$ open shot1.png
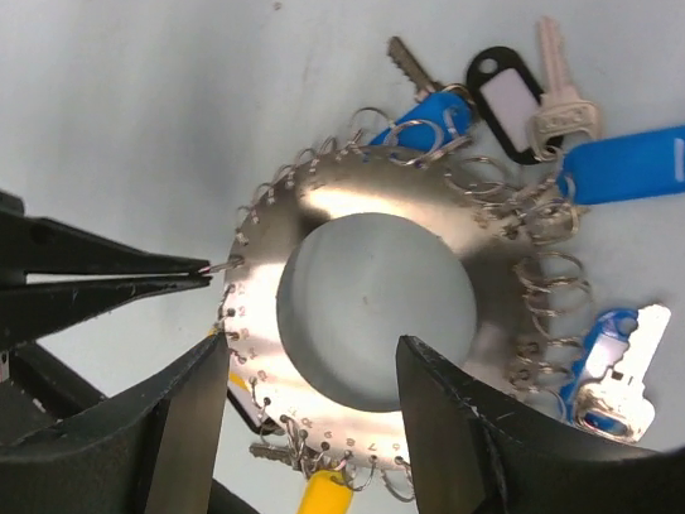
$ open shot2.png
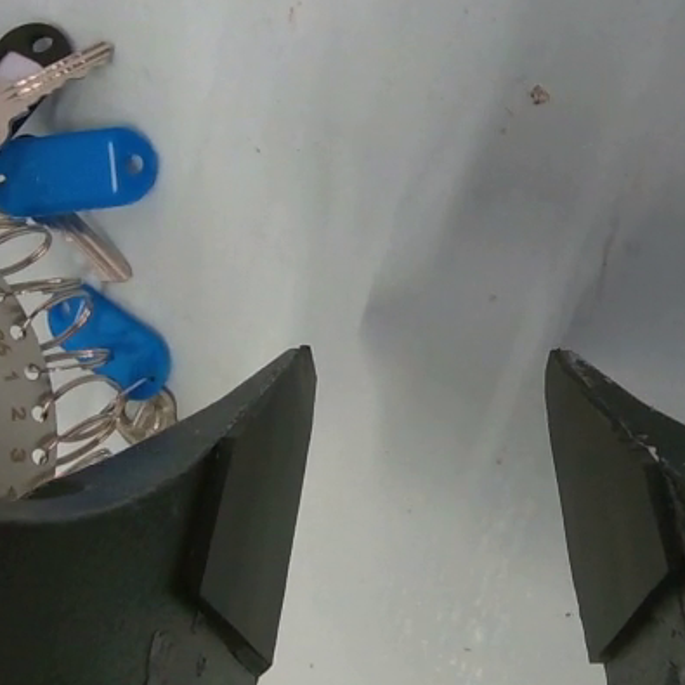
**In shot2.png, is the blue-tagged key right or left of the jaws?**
left

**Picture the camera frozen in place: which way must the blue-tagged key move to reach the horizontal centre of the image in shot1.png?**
left

